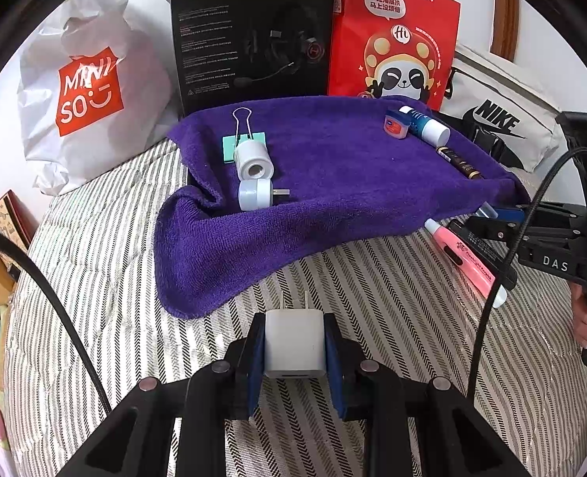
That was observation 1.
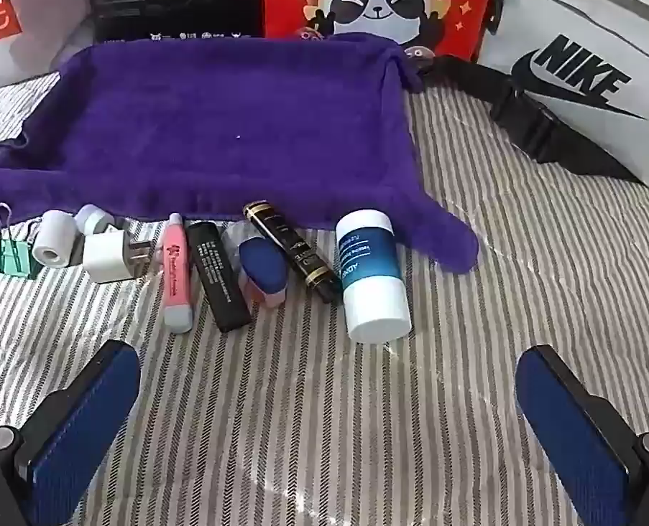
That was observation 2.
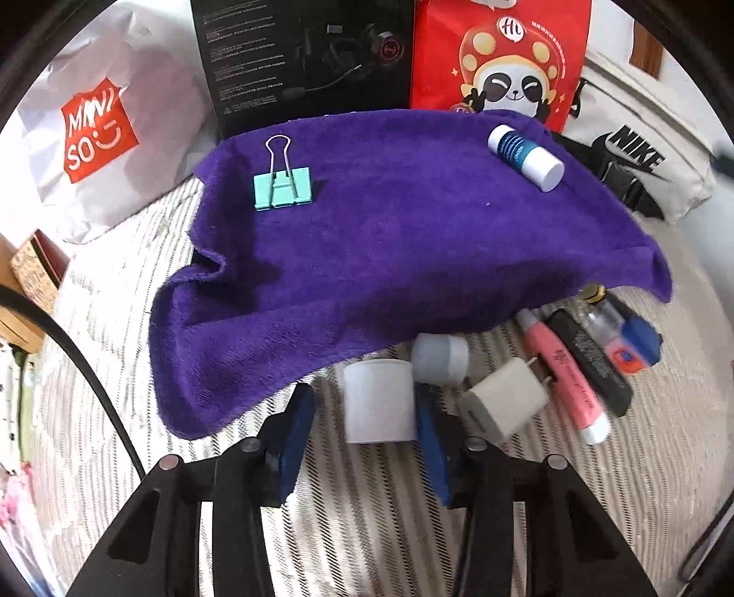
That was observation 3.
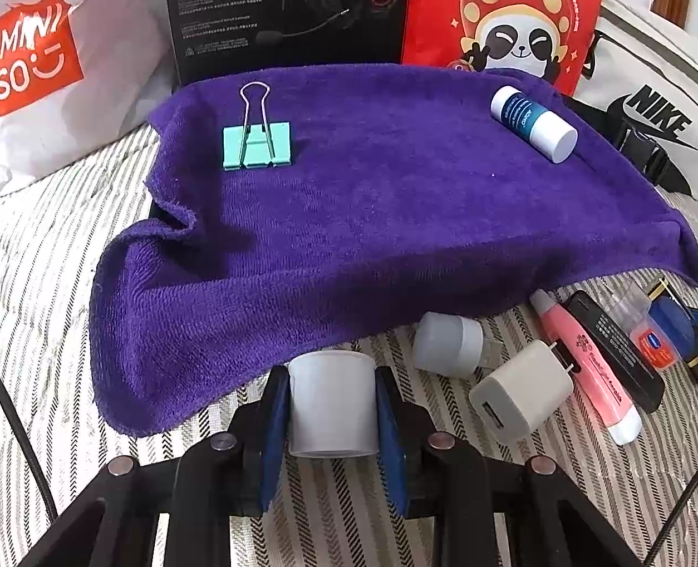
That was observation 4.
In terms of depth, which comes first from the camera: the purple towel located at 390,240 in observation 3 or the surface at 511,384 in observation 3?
surface at 511,384 in observation 3
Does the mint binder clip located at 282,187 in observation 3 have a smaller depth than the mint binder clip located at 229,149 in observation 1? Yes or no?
yes
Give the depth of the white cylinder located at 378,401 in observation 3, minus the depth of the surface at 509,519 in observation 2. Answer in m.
-0.091
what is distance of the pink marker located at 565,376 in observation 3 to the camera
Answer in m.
0.115
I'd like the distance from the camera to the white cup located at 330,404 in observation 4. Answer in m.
0.101
